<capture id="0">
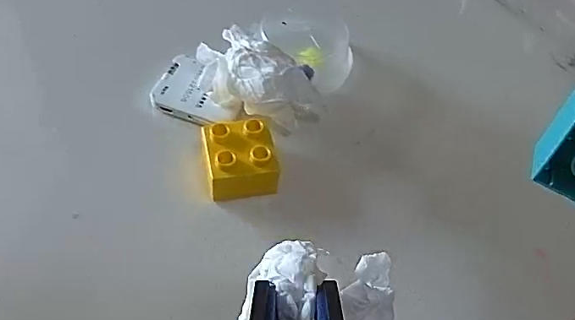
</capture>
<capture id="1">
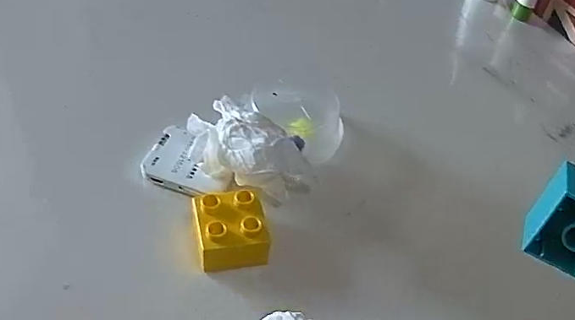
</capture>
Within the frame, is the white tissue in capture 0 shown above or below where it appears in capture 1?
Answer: above
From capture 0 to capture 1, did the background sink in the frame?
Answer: yes
